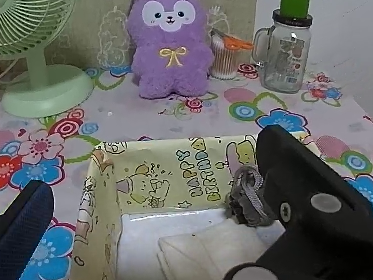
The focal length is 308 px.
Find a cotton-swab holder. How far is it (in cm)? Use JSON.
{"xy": [226, 59], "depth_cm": 57.0}
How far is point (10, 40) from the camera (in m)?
0.373
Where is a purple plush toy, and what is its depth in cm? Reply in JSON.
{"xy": [169, 39], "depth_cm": 50.0}
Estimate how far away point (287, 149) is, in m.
0.088
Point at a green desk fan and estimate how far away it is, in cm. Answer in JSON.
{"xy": [7, 6], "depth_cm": 33.7}
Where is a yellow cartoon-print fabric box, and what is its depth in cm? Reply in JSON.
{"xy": [96, 226], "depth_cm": 20.2}
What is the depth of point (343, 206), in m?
0.061
